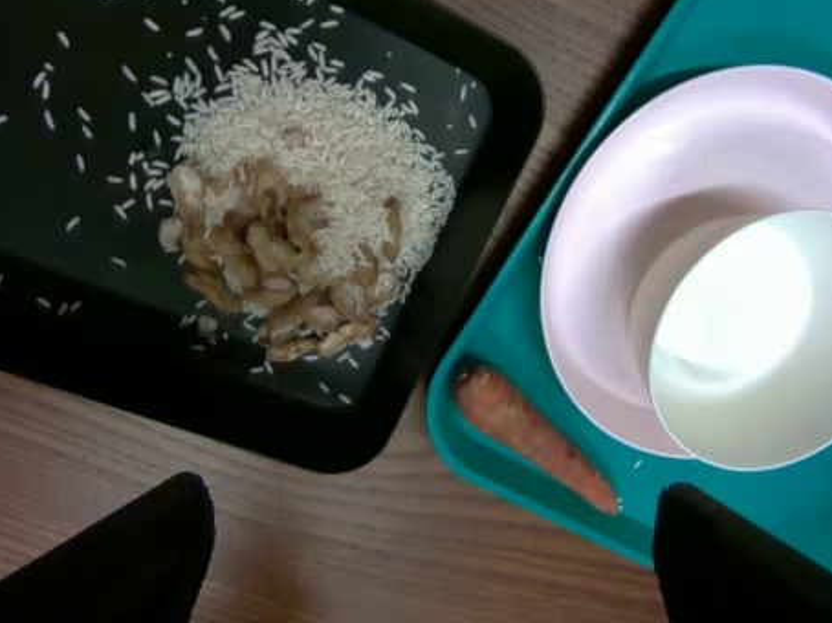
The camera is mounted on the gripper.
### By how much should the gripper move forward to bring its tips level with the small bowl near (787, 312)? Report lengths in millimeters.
189 millimeters

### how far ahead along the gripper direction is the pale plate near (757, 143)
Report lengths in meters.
0.202 meters

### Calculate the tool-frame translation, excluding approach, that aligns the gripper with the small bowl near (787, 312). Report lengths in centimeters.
right: 17.4 centimeters, then down: 6.4 centimeters

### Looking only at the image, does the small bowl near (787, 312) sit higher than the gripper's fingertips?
yes

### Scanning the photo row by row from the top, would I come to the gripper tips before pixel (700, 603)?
yes

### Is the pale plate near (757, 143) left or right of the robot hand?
right

